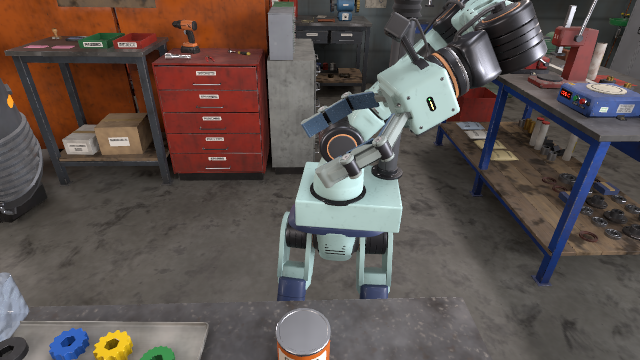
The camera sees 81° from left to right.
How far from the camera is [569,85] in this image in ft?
6.31

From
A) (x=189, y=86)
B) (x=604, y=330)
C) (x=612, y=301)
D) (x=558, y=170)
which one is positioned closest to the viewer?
(x=604, y=330)

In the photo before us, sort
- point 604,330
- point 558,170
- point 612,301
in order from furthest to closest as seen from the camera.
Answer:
point 558,170, point 612,301, point 604,330

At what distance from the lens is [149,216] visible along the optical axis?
8.417 ft

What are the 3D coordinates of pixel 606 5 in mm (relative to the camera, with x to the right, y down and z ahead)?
(3857, -2349, 5075)

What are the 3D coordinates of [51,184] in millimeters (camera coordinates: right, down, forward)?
(-2065, 35, 2899)

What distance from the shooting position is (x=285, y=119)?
9.304 feet

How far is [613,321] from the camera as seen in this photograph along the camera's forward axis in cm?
187.8

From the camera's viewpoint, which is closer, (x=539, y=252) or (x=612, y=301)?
(x=612, y=301)

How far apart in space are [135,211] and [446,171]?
96.08 inches

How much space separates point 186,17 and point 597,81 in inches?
112.04

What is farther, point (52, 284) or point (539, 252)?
point (539, 252)

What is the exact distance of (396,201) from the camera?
959 mm

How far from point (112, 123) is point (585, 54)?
315.5 cm

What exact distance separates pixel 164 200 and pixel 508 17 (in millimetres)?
2695

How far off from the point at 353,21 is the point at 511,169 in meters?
2.72

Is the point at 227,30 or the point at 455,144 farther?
the point at 455,144

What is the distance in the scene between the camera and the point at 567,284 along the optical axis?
2.09m

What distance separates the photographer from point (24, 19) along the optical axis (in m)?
2.79

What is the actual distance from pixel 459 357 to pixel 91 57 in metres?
2.71

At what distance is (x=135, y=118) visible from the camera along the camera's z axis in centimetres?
291.2

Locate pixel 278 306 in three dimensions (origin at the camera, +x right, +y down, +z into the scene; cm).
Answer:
(-8.4, 25.6, 76.4)

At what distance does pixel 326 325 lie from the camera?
63.6 cm
